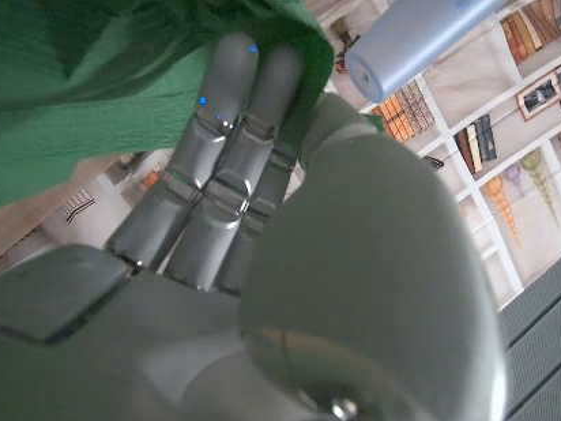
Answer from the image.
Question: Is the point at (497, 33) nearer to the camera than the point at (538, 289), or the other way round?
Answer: the point at (497, 33)

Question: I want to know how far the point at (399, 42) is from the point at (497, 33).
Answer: 58.4cm

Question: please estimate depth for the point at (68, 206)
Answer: 58.0cm

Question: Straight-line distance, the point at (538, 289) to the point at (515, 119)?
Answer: 121.4cm

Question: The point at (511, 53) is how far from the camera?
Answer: 74.3cm

